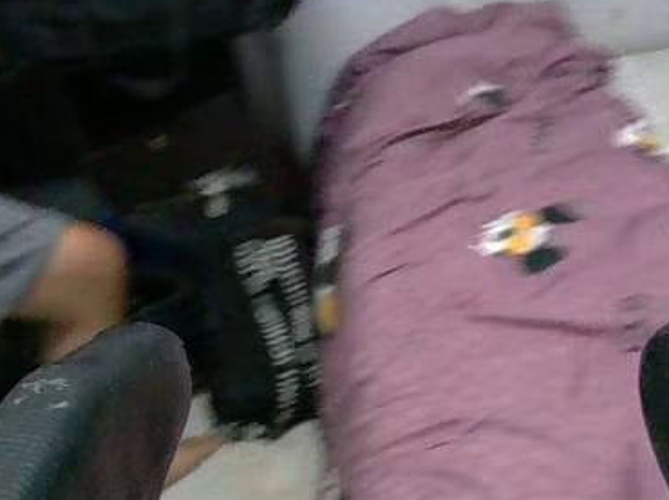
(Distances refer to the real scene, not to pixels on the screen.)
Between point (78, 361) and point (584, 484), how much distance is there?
0.490 meters

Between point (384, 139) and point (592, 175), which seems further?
point (384, 139)

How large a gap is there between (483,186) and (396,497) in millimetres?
510

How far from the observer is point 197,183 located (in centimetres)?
117.7

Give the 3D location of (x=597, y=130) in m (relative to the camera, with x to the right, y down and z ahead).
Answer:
(0.371, -0.168, 1.047)

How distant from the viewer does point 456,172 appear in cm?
100.0

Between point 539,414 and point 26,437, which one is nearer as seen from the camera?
point 26,437

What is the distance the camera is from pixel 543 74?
3.979 ft

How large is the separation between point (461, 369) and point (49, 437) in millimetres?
608

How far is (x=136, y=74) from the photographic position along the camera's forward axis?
1082 millimetres

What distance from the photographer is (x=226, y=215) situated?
120.2 centimetres

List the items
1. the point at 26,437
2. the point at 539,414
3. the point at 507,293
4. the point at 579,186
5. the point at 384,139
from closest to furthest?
the point at 26,437 → the point at 539,414 → the point at 507,293 → the point at 579,186 → the point at 384,139

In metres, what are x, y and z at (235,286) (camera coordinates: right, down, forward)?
(-0.157, 0.059, 1.201)

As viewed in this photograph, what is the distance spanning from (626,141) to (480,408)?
57.0cm

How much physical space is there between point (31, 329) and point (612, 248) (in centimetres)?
71.4

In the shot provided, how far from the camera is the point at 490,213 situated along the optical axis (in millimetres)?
890

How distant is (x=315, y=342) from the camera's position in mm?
1205

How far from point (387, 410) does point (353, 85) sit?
2.686 feet

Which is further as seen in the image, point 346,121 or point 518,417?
point 346,121

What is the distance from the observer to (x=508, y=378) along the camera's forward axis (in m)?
0.628

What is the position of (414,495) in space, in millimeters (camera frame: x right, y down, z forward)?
(60, 183, 535)

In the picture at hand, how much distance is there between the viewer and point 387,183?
1.011 meters

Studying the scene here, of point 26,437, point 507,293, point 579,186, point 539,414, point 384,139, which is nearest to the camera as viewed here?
point 26,437
